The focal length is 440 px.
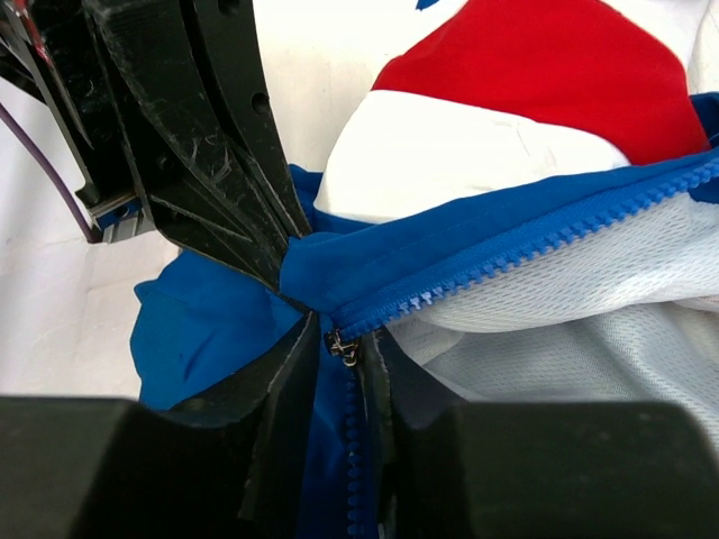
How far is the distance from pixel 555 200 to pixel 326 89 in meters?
0.234

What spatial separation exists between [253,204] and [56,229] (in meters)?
0.370

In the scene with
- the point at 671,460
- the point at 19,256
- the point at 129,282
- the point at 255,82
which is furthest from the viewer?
the point at 19,256

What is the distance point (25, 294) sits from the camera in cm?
41.0

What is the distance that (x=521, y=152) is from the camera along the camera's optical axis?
15.5 cm

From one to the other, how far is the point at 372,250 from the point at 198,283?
13.3 centimetres

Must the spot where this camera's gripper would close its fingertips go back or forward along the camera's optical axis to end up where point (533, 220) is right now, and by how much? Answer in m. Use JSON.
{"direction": "back", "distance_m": 0.025}

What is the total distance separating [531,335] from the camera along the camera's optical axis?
17.4 cm

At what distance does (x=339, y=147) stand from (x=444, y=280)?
8.8 centimetres

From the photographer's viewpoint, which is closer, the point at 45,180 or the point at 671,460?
the point at 671,460

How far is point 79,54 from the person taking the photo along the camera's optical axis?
123 millimetres

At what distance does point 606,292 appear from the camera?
0.439ft

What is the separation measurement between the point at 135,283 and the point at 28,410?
34.1cm

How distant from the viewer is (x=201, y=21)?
12.9cm

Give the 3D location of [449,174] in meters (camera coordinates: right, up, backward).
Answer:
(0.034, 0.038, -0.164)

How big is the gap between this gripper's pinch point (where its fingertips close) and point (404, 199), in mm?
56

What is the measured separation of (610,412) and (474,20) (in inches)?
7.22

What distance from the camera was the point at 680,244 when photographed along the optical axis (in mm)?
130

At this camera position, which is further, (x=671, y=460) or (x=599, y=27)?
(x=599, y=27)

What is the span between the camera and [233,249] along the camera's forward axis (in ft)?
0.606

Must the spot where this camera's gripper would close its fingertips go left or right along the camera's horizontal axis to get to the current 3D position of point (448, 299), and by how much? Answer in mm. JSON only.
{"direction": "right", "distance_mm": 34}

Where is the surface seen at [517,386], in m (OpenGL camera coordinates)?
(0.061, -0.043, -0.171)

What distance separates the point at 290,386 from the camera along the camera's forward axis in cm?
8.5

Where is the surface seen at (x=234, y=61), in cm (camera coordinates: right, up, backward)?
(-4.1, 7.0, -14.3)

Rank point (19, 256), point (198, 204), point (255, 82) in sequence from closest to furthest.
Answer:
point (255, 82)
point (198, 204)
point (19, 256)

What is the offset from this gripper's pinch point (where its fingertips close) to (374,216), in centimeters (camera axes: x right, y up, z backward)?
(1.2, 4.0, -2.3)

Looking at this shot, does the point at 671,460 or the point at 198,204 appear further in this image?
the point at 198,204
